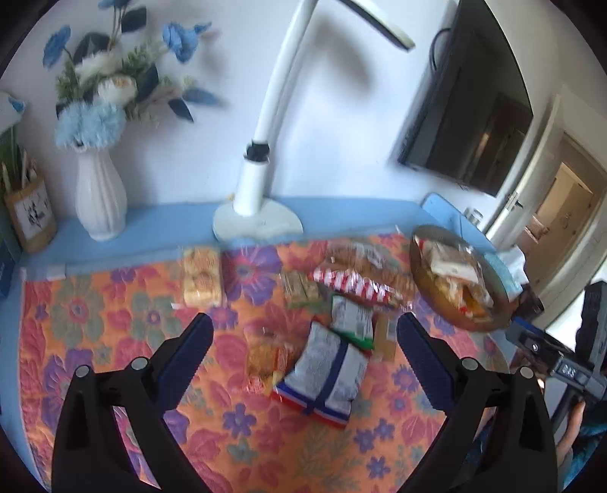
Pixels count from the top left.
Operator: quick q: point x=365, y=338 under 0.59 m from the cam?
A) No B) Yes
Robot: B
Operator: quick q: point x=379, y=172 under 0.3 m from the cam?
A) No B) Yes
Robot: A
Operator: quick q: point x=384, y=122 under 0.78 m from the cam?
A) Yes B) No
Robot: A
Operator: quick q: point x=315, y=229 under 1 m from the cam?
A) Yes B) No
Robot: A
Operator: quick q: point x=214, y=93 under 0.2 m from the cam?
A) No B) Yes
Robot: A
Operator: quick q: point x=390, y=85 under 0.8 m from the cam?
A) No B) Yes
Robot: B
